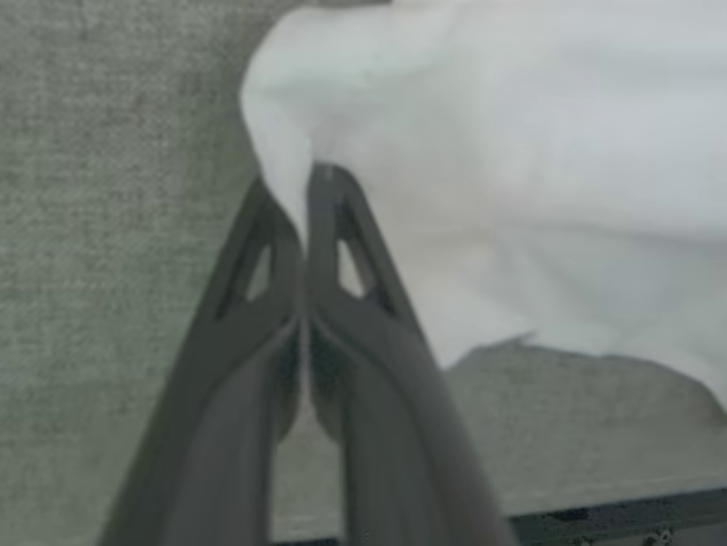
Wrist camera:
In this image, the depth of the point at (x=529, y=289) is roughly 5.0 inches.
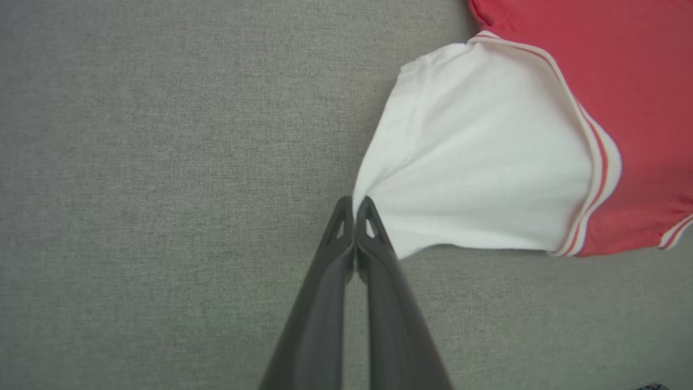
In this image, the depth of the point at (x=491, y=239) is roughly 6.2 inches.
